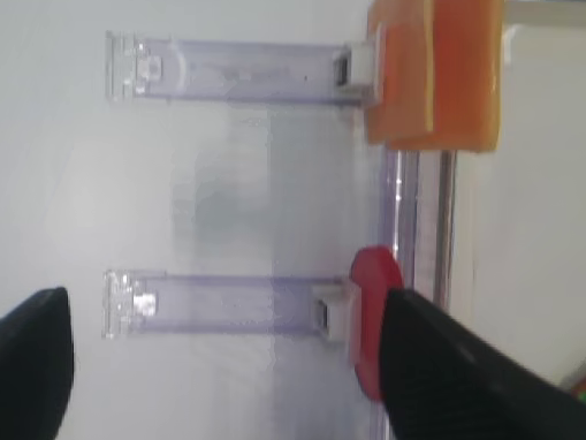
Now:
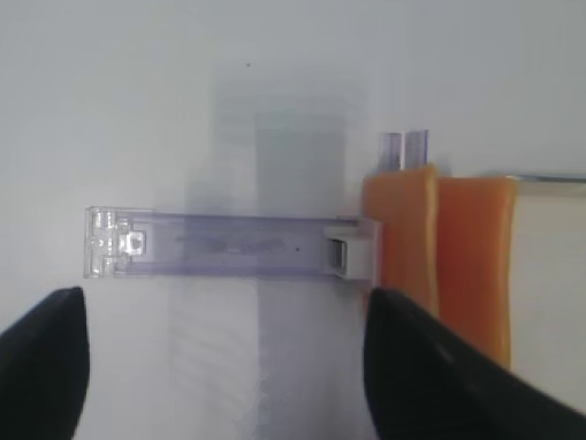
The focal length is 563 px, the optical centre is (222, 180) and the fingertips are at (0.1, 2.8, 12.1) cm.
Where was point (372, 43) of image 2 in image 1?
out of view
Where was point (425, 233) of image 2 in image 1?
[423, 11]
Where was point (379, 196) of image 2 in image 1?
[382, 5]
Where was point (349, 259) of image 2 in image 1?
[353, 67]
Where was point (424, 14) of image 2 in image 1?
out of view
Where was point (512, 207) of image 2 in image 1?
out of view
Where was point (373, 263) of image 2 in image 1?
[375, 68]
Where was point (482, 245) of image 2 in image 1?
[475, 23]
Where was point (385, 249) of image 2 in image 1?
[386, 49]
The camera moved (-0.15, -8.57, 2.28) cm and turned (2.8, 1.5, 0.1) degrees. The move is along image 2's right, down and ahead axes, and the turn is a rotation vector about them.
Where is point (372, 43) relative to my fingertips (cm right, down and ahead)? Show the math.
In image 1: out of view, so can't triangulate
Depth by eye ≈ 32.5 cm
Right of the camera = (x - centre x) * depth / focal length = (372 - 222) * 32.5 / 563 = 8.7 cm
Down from the camera = (y - centre y) * depth / focal length = (43 - 180) * 32.5 / 563 = -7.9 cm
From the fingertips = (right, down, depth) - fingertips = (8.7, -7.9, 32.5) - (0.1, 2.8, 12.1) = (8.6, -10.7, 20.4) cm
Between the fingers? no
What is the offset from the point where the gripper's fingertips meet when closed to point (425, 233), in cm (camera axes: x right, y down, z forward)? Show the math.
In image 1: (423, 11)
Lens distortion: small
Without the rotation = (423, 11) rotated by (-2.8, -1.5, -0.1) degrees = (404, 42)
Disparity in y = 42 - 233 = -191 px
Pixels from centre = 42 - 180 = -138 px
Depth = (focal length * move down - pixels from centre * move ahead) / disparity = (563 * (-8.57) - (-138) * 2.28) / (-191) = (-4824.91 - (-314.64)) / (-191) = -4510.27 / (-191) = 23.6 cm
Right of the camera = (x - centre x) * depth / focal length = (425 - 222) * 23.6 / 563 = 8.5 cm
Down from the camera = (y - centre y) * depth / focal length = (233 - 180) * 23.6 / 563 = 2.2 cm
From the fingertips = (right, down, depth) - fingertips = (8.5, 2.2, 23.6) - (0.1, 2.8, 12.1) = (8.4, -0.6, 11.5) cm
Between the fingers? no
